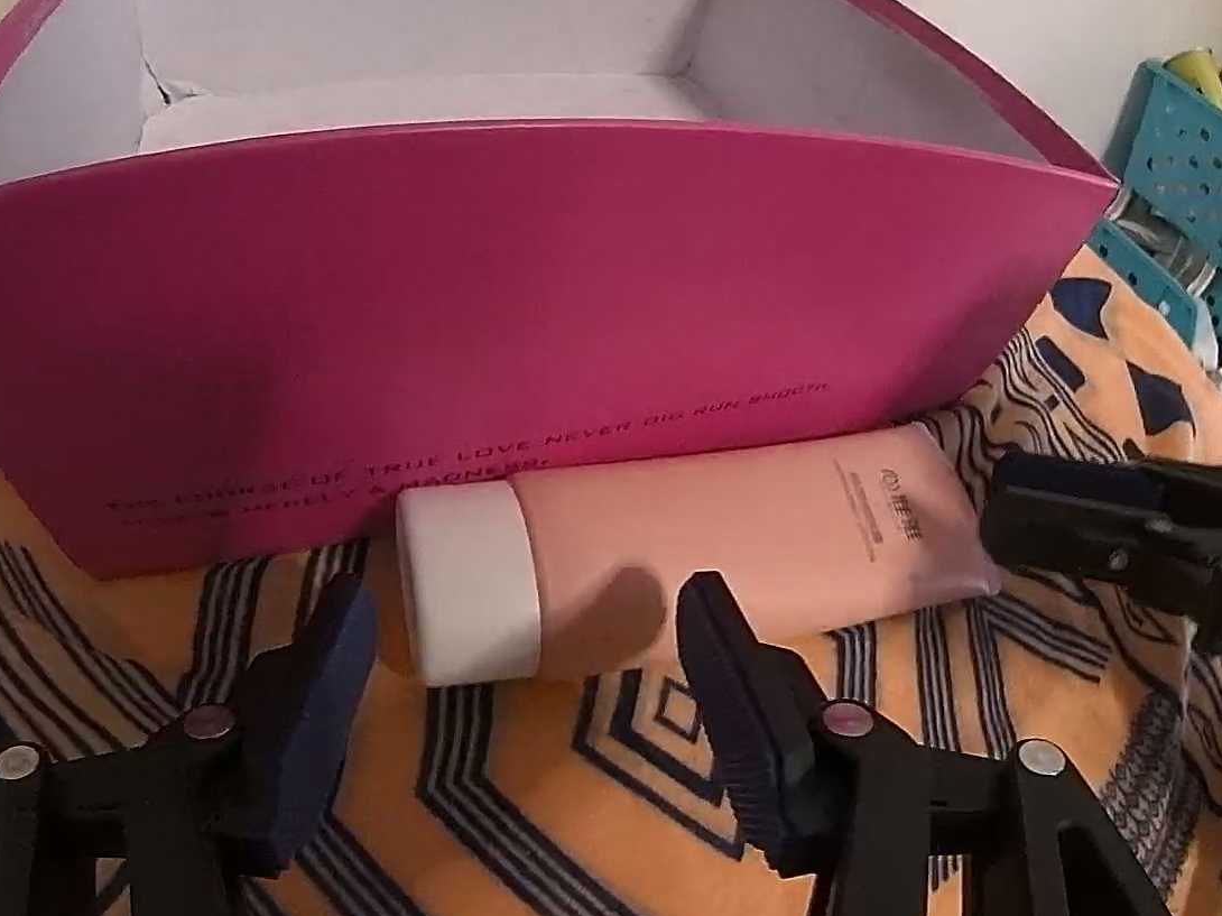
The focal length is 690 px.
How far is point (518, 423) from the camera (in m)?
0.14
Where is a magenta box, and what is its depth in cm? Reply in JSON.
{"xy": [322, 195], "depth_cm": 8.3}
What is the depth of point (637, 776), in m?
0.13
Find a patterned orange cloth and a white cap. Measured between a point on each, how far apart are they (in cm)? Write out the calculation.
Patterned orange cloth: pixel (527, 884), depth ≈ 11.3 cm
White cap: pixel (465, 544), depth ≈ 12.9 cm
Offset across the image ≈ 6.8 cm
Depth offset = 12.9 - 11.3 = 1.6 cm
Total distance = sqrt(offset across the image^2 + depth offset^2) = sqrt(6.8^2 + 1.6^2) = 7.0 cm
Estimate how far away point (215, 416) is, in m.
0.11
